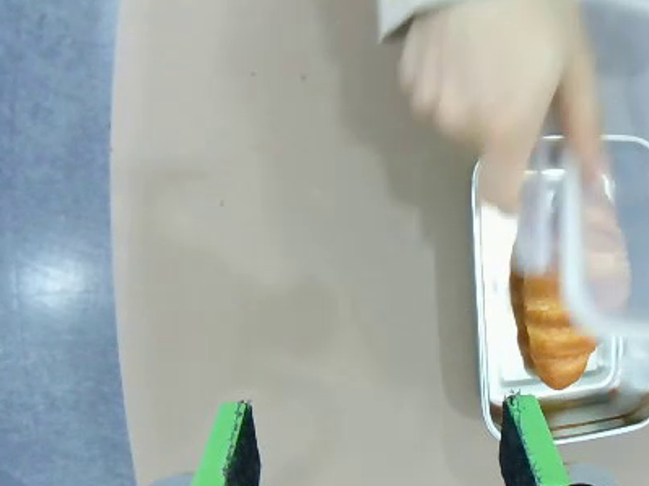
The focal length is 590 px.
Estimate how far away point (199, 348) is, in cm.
36.5
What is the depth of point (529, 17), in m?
0.231
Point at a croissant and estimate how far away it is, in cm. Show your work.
Location: (555, 348)
Edges: (512, 271), (576, 380)
Size in pixels = √((576 − 512)² + (380 − 271)²) = 126 px
Actual size ≈ 8.4 cm
Depth = focal length × actual size / size in pixels = 590 × 8.4 / 126 = 39.3 cm
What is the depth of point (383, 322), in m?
0.379
